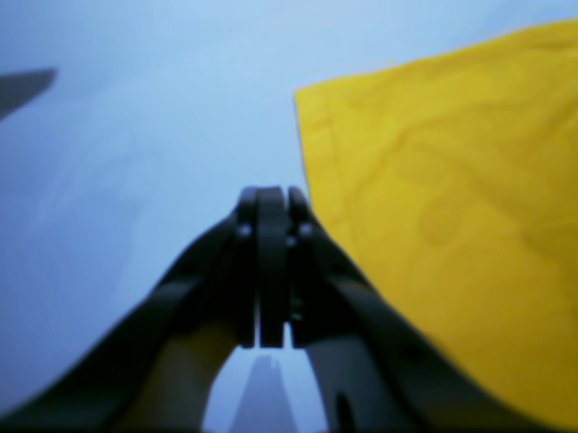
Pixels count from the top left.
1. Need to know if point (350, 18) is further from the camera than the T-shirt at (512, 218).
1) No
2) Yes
2) Yes
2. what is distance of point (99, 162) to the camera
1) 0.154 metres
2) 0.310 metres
2) 0.310 metres
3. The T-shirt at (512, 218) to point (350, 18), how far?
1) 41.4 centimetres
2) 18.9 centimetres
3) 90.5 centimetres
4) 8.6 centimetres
2) 18.9 centimetres
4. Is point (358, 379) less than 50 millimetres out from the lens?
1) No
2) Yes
1) No
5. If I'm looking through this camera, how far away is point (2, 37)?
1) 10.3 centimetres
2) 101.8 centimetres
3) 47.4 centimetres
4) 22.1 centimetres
3) 47.4 centimetres
